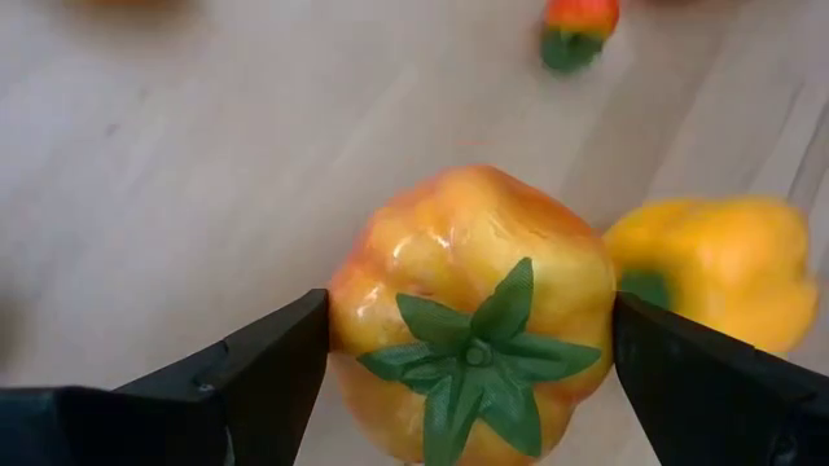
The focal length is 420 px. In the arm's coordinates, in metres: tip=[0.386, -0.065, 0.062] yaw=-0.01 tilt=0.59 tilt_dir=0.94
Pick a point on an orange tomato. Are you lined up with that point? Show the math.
Orange tomato: at (469, 307)
Going straight down, the gripper lands at: (456, 310)
Offset right in the picture ≈ -0.007 m (as if seen from straight overhead; perspective puts the point's pixel right of the landing spot)
Offset up in the picture ≈ 0.002 m
Picture right, in the arm's axes = (cos(yaw), sin(yaw)) = (cos(-0.01), sin(-0.01)) = (1.000, -0.010)
Picture up, in the arm's axes = (-sin(yaw), cos(yaw)) = (0.010, 1.000)
Move = offset right · picture right + offset up · picture up = -0.007 · (1.000, -0.010) + 0.002 · (0.010, 1.000) = (-0.007, 0.002) m
Target = tip + move = (0.386, -0.065) + (-0.007, 0.002) = (0.379, -0.063) m
Length of the move = √((-0.007)² + 0.002²) = 0.007 m
Lined up (within 0.02 m)? 0.007 < 0.02, so yes
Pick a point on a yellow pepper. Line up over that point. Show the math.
Yellow pepper: at (726, 266)
Going straight down, the gripper lands at: (456, 310)
Offset right in the picture ≈ 0.103 m
Offset up in the picture ≈ 0.014 m
Picture right, in the arm's axes = (cos(yaw), sin(yaw)) = (cos(-0.01), sin(-0.01)) = (1.000, -0.010)
Picture up, in the arm's axes = (-sin(yaw), cos(yaw)) = (0.010, 1.000)
Move = offset right · picture right + offset up · picture up = 0.103 · (1.000, -0.010) + 0.014 · (0.010, 1.000) = (0.103, 0.013) m
Target = tip + move = (0.386, -0.065) + (0.103, 0.013) = (0.489, -0.052) m
Length of the move = √(0.103² + 0.013²) = 0.104 m
Lined up before the move (within 0.02 m)? 0.104 ≥ 0.02, so no
